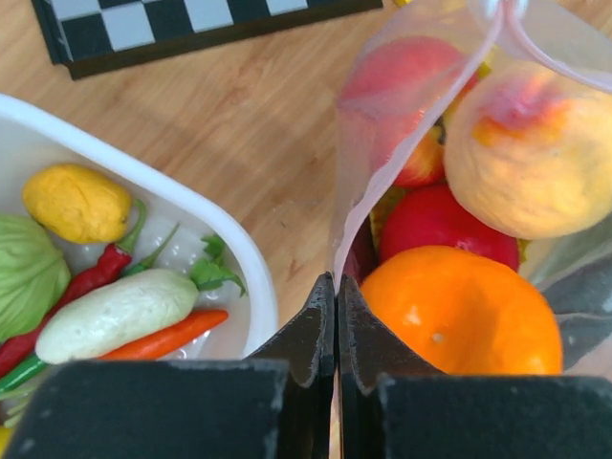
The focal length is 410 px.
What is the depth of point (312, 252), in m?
0.422
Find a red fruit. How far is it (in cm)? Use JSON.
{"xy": [445, 225], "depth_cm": 18.1}
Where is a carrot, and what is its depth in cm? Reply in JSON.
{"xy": [172, 335], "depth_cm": 37.1}
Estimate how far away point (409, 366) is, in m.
0.076
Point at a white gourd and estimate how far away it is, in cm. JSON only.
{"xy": [115, 316], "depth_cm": 33.2}
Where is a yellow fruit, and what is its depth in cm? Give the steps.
Position in the image: (76, 203)
Edges: (63, 239), (89, 169)
Span in pixels = √((89 - 63)² + (239 - 169)²) = 75 px
Real span ≈ 6.3 cm
Distance from the camera = focal length × real span / span in pixels = 410 × 6.3 / 75 = 34.4 cm
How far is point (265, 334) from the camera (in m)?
0.269
